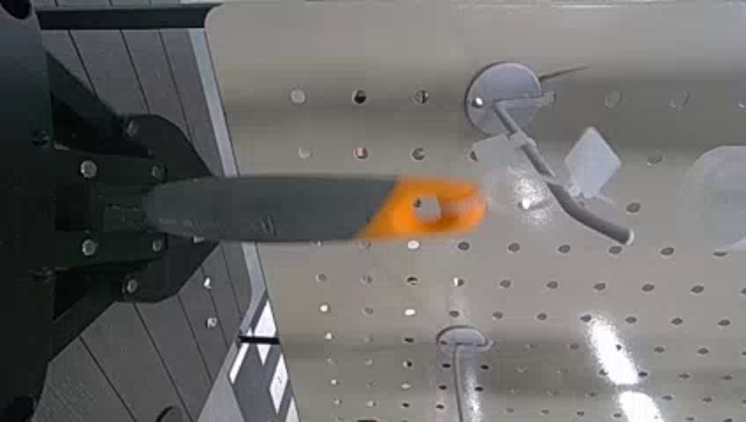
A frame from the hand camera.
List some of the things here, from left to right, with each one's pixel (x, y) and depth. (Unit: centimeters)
metal pegboard hook: [458, 341], 27.0 cm
metal pegboard hook: [504, 97], 17.3 cm
white pegboard: [583, 326], 25.5 cm

